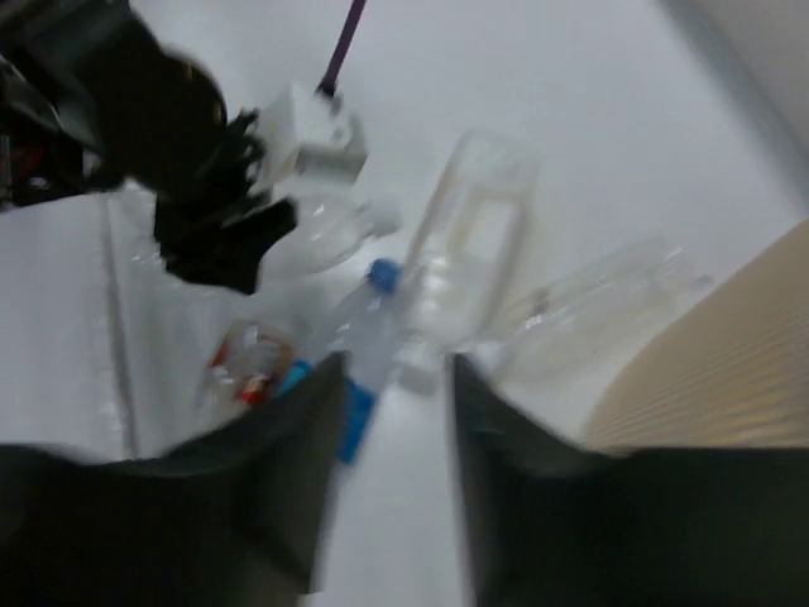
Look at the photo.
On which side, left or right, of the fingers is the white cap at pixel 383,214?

left

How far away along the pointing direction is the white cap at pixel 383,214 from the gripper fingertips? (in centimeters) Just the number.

30.7

